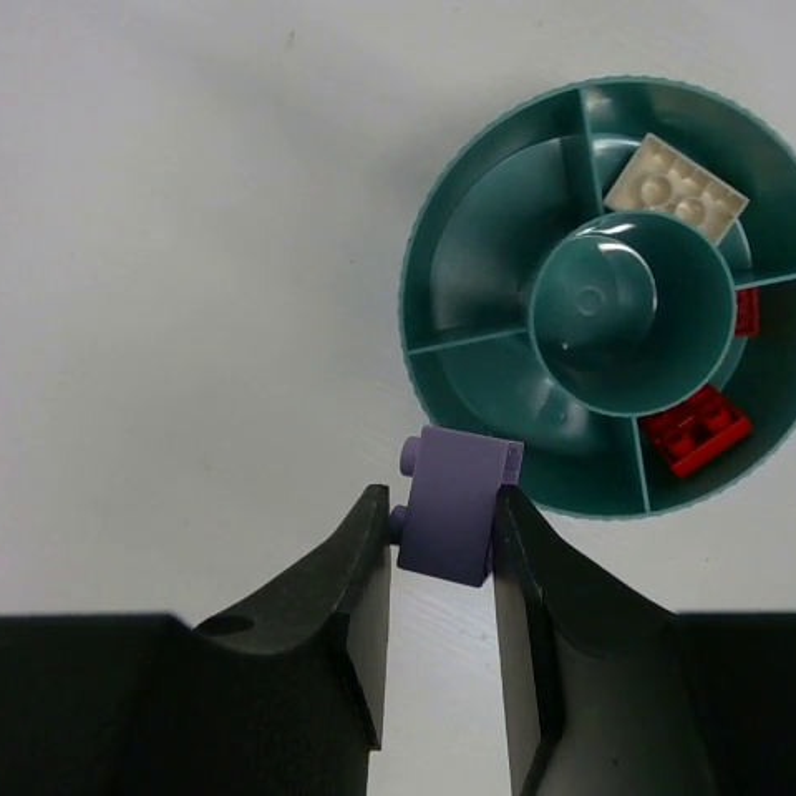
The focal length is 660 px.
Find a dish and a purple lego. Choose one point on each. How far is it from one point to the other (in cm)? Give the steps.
Dish: at (476, 251), depth ~ 28.8 cm
Purple lego: at (451, 528), depth ~ 13.8 cm
Offset across the image ~ 9.5 cm
Depth offset = 28.8 - 13.8 = 15.0 cm
Straight-line distance = sqrt(offset across the image**2 + depth offset**2) = sqrt(9.5**2 + 15.0**2) = 17.8 cm
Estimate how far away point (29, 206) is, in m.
0.318
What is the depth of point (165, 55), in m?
0.300
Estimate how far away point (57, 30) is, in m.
0.301
